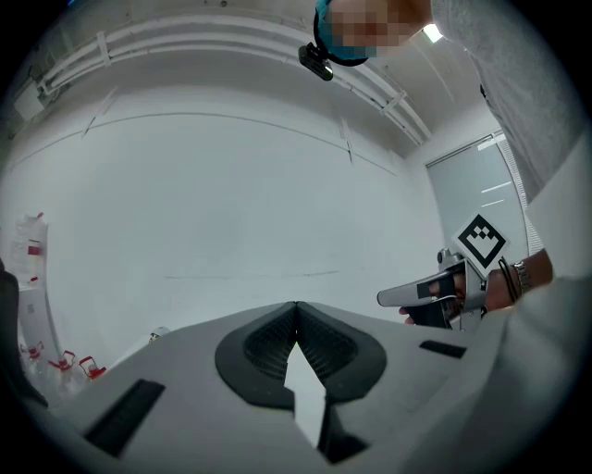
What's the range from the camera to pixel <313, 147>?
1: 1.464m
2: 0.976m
2

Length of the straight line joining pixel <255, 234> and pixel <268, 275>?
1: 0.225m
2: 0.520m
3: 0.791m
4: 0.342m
1

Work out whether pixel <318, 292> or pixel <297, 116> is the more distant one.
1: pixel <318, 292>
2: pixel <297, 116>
2

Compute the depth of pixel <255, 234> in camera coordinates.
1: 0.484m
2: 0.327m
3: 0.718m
3

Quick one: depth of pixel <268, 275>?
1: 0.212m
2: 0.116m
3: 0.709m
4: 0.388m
3

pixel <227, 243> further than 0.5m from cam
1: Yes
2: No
1

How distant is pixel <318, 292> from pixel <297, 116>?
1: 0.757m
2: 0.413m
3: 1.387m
3

